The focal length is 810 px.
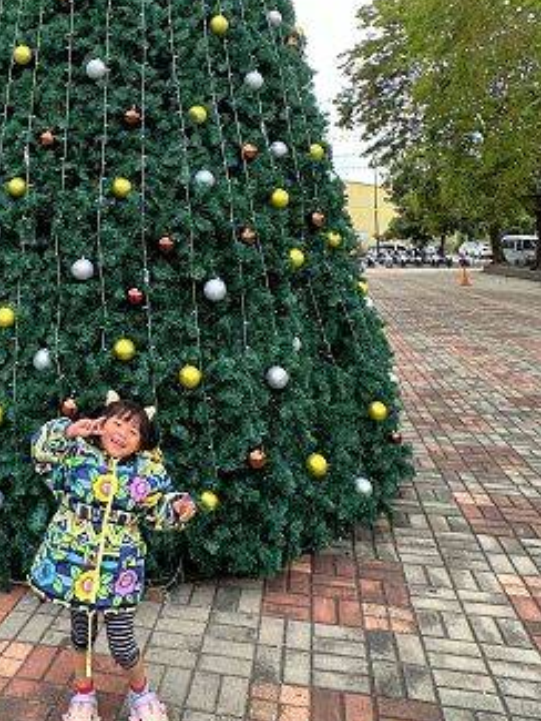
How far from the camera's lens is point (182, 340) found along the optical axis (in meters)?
3.70

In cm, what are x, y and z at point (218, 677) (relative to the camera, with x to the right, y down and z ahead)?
(-22, 112, 329)

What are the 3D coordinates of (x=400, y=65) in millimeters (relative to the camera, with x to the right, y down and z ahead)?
(4040, -9213, 24843)

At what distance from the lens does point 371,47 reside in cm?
2545

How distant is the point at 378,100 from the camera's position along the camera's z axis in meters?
26.6

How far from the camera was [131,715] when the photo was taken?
2.91m

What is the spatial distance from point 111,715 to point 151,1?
2973mm

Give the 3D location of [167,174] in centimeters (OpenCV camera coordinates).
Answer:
(-47, -86, 362)

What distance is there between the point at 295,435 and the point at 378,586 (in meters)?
0.76

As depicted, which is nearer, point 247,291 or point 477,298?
point 247,291

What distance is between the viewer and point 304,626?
3708 mm

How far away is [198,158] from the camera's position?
371 cm

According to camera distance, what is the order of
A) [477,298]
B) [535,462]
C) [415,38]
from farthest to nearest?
1. [477,298]
2. [415,38]
3. [535,462]

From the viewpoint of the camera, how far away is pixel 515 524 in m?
5.04

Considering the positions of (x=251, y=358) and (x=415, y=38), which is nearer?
(x=251, y=358)

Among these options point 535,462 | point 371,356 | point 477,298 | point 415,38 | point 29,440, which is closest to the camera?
point 29,440

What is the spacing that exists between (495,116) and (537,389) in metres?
12.8

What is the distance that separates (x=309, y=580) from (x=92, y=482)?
1692 mm

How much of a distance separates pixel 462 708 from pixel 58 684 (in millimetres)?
1406

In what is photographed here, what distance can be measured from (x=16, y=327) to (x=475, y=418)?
511 centimetres

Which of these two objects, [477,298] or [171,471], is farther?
[477,298]

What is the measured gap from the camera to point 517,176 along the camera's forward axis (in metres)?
21.9

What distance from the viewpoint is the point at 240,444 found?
12.3 ft
